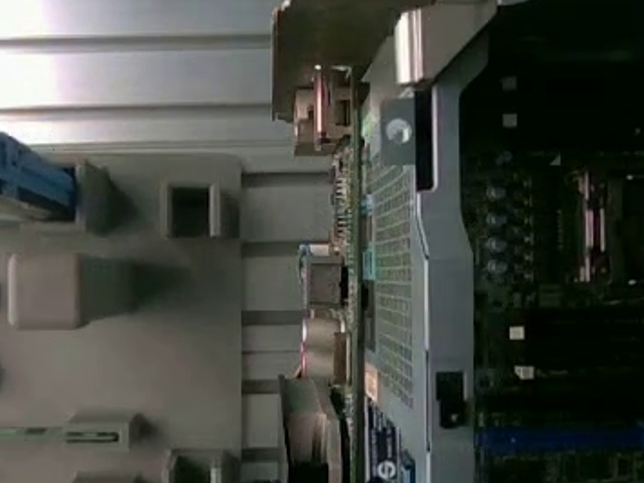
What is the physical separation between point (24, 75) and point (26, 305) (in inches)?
7.91

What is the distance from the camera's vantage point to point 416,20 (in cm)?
25.8

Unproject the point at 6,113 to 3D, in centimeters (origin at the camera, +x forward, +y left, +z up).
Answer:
(40.8, 18.3, 7.4)

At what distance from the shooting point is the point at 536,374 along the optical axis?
38.5 cm

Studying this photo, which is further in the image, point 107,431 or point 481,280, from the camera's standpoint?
point 481,280

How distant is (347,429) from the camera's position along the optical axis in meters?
0.138

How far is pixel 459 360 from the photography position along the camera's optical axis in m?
0.248

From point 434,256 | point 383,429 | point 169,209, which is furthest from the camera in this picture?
point 383,429

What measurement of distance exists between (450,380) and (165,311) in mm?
204

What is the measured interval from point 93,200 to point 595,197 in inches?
10.83

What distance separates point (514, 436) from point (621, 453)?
0.063 meters

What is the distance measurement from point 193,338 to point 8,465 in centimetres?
12.8

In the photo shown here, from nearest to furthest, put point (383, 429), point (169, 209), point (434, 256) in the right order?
point (434, 256)
point (169, 209)
point (383, 429)

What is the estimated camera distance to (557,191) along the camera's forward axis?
0.408m

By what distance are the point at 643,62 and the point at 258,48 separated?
0.708 feet

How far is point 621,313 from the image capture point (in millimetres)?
405

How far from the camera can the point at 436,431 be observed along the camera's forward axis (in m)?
0.246

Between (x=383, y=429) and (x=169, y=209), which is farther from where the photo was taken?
(x=383, y=429)

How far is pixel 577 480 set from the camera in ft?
1.318

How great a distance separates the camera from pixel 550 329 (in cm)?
40.1

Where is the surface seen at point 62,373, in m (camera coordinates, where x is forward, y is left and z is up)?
(0.395, 0.148, -0.075)

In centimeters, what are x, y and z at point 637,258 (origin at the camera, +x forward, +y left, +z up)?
(40.6, -17.5, -1.0)

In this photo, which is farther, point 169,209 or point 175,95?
point 175,95
